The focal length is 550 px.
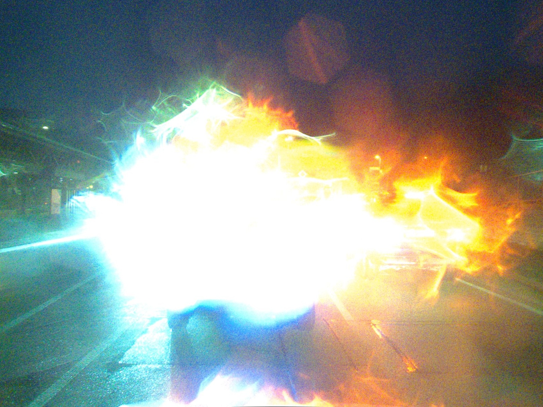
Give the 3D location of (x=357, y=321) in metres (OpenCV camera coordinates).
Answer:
(1.10, 1.44, 7.01)

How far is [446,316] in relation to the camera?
7.49 meters

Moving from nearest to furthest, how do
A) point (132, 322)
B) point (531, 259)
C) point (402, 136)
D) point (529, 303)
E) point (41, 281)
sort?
point (132, 322) → point (529, 303) → point (41, 281) → point (531, 259) → point (402, 136)

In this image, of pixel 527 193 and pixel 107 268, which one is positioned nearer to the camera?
pixel 107 268

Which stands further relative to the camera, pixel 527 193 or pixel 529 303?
pixel 527 193

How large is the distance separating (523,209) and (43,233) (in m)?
19.6

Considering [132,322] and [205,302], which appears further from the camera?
[132,322]

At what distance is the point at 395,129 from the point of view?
48.6 meters

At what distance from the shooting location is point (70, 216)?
29.6 meters

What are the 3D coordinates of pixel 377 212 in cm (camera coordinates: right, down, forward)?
(200, 16, 1032)

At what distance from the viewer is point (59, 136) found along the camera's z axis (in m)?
42.5

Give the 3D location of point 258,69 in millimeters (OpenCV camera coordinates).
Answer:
(-141, -1403, 5991)

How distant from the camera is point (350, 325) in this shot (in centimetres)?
701

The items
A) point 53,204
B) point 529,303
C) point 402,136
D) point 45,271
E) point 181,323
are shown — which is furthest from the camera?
point 402,136

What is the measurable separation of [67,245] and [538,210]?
15509 mm

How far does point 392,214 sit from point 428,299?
67.3 inches

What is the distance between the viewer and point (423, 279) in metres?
10.2

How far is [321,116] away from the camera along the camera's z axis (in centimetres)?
5002

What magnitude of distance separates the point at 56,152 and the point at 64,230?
939 cm

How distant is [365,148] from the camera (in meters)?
49.3

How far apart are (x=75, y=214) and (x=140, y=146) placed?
20013 mm

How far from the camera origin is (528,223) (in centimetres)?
1808

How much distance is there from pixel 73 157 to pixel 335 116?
23.3m
